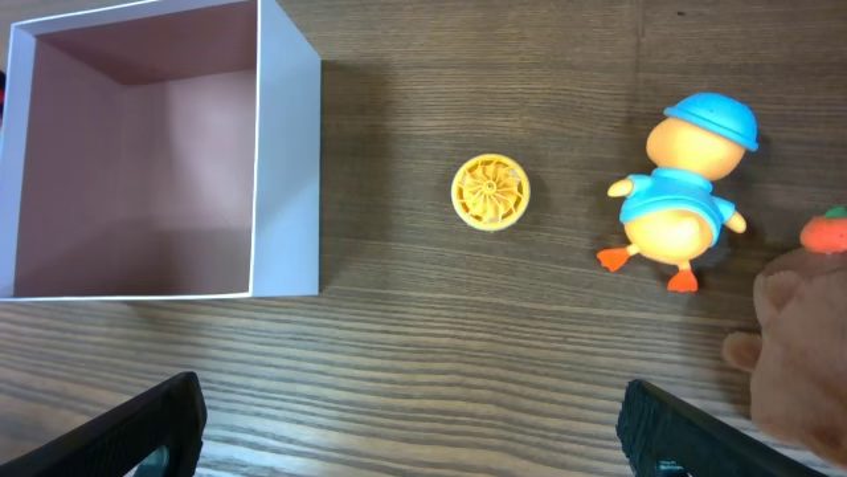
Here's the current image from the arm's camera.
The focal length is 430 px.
In the robot's view, is the yellow disc narrower than 20mm? -> no
If the blue hat were slid to the brown plush, which way would it move in the image, down or up? -> down
The blue hat is where the yellow disc has to end up. Which way does it move, left or right? -> right
Does the duck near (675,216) have to shift right or left so it's in the horizontal middle of the photo? -> left
